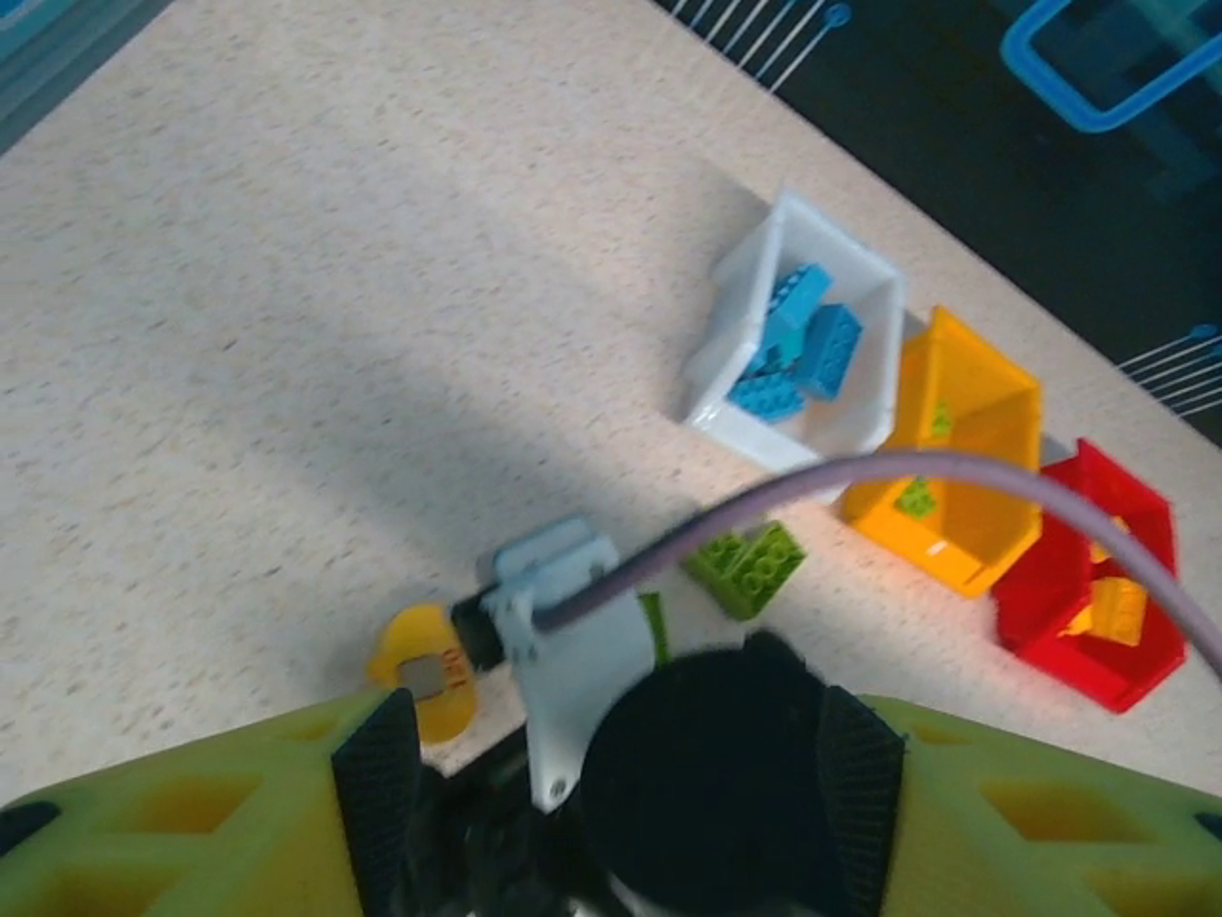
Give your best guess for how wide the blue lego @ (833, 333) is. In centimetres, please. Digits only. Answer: 3.4
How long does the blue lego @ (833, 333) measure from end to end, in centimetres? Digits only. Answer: 6.7
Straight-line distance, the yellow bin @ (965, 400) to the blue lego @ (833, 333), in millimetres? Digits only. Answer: 164
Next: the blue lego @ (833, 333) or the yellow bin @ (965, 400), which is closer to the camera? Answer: blue lego
